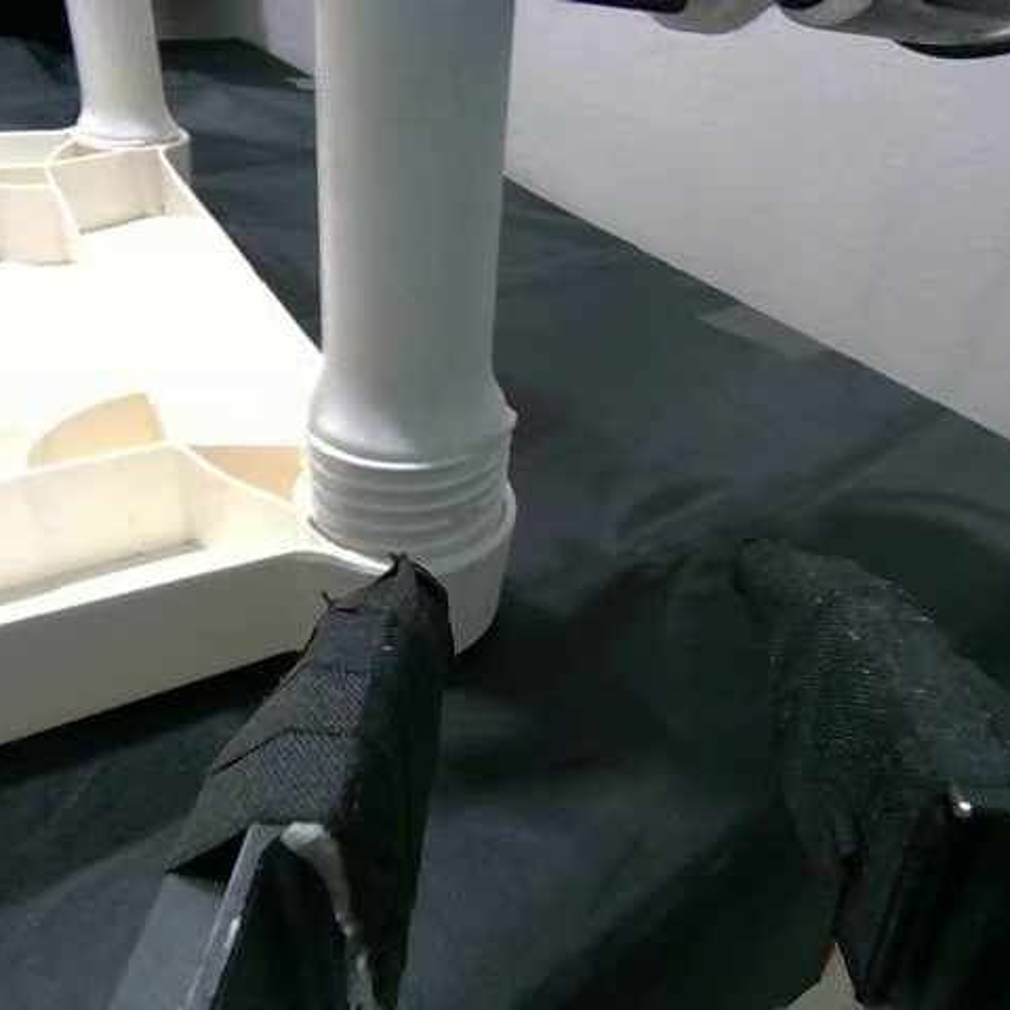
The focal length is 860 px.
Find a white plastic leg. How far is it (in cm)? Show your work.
Pixel: (409, 419)
Opposite edges: (325, 281), (494, 285)
Span in pixels = sqrt((494 - 325)**2 + (285 - 281)**2) = 169 px
Actual span ~ 3.4 cm
Distance from the camera = focal length * actual span / span in pixels = 860 * 3.4 / 169 = 17.3 cm
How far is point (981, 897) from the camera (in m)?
0.062
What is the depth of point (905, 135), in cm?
40.9
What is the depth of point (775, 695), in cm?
9.1
